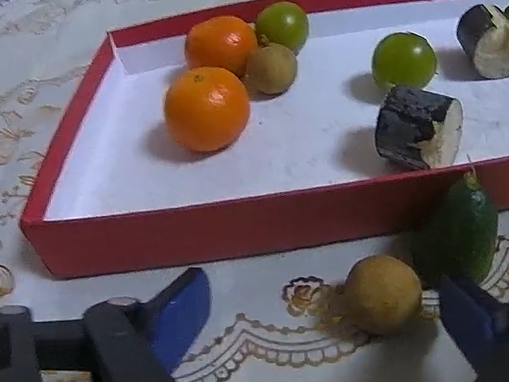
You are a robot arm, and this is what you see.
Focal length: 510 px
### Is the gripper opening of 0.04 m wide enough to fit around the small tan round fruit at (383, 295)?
Yep.

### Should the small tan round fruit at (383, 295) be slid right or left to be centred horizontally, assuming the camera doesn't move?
Left.

